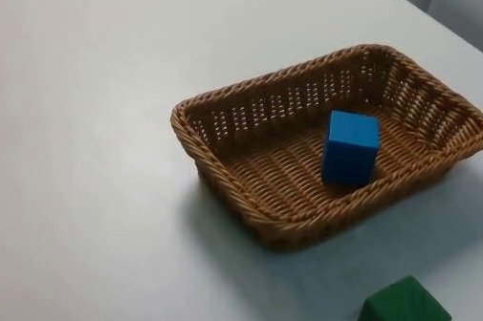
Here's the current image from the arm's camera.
1. Where in the image do you see the basket, and how far from the camera (in m)? If something is missing from the image, reply "absent".
(227, 182), 0.501m
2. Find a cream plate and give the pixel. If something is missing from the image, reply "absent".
absent
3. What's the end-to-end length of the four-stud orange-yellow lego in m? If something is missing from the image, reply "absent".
absent
4. Find a blue cube and give the pixel. If something is missing from the image, reply "absent".
(349, 147)
